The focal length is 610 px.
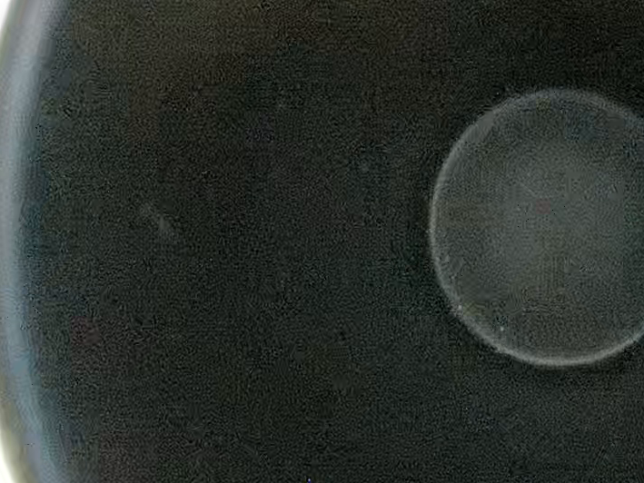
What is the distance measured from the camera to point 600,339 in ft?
0.401

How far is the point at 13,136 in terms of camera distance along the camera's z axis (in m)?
0.054

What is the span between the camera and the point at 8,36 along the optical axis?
0.054 meters

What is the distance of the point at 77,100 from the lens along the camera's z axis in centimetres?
5.8

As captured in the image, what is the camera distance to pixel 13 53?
54 millimetres

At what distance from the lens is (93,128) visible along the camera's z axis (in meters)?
0.060

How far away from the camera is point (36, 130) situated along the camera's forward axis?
55 millimetres
